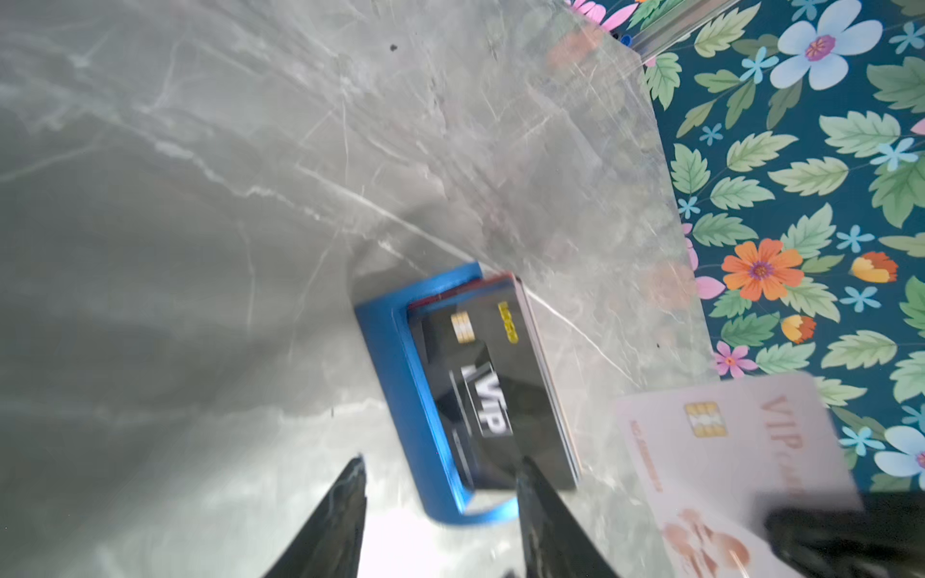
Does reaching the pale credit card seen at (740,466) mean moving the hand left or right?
Right, that's it.
